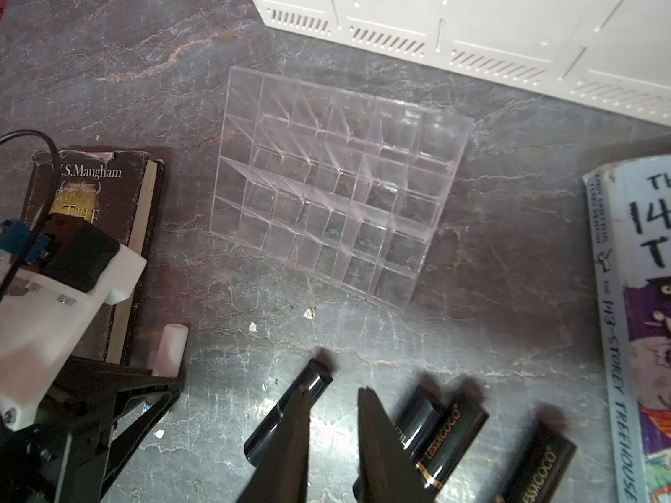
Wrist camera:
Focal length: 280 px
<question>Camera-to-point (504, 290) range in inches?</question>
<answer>7.4 in</answer>
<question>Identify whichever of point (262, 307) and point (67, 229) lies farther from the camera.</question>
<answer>Point (262, 307)</answer>
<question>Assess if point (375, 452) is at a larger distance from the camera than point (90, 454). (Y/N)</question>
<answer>N</answer>
